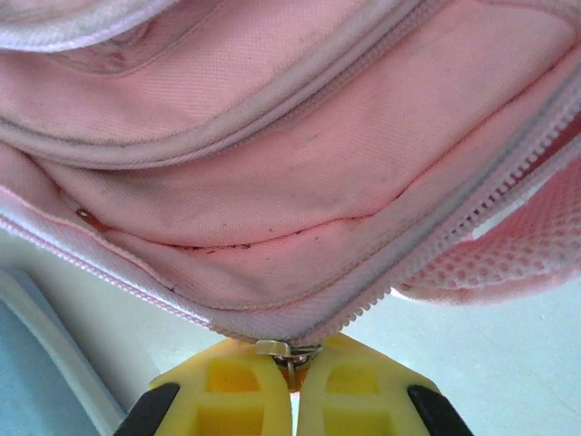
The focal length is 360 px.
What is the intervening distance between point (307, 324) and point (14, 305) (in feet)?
0.684

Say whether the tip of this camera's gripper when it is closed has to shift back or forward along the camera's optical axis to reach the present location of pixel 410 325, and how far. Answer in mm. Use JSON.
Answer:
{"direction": "forward", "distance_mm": 92}

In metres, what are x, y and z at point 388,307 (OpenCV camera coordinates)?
(0.053, 0.047, 0.187)

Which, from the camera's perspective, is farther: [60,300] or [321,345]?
[60,300]

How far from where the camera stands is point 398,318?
186mm

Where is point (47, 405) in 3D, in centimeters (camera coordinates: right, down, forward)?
(-13.5, 10.5, 19.8)

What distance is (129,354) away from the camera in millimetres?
218

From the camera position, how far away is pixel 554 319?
172 millimetres

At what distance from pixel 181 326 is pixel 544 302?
19.3cm

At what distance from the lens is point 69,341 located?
209mm

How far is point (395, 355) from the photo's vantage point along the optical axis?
0.618ft

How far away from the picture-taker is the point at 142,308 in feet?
0.701

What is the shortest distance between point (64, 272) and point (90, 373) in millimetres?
63

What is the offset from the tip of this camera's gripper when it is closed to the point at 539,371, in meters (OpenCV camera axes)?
(0.124, 0.043, 0.082)

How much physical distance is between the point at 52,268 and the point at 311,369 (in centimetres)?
21.6

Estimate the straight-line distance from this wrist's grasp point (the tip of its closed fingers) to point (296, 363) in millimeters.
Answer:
22

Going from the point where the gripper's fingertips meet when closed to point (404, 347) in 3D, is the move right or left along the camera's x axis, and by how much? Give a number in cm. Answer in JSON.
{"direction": "right", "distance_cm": 6.0}

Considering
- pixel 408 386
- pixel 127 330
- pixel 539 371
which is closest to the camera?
pixel 408 386

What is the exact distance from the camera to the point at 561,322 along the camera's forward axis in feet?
0.564

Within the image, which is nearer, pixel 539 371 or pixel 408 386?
pixel 408 386

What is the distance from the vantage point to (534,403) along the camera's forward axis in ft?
0.583

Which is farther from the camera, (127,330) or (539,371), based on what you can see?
(127,330)

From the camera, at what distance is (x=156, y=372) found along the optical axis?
216 mm

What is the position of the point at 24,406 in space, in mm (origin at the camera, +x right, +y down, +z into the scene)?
(-146, 104, 195)

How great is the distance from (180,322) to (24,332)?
0.290 ft

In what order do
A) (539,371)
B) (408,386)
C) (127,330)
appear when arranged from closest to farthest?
(408,386)
(539,371)
(127,330)
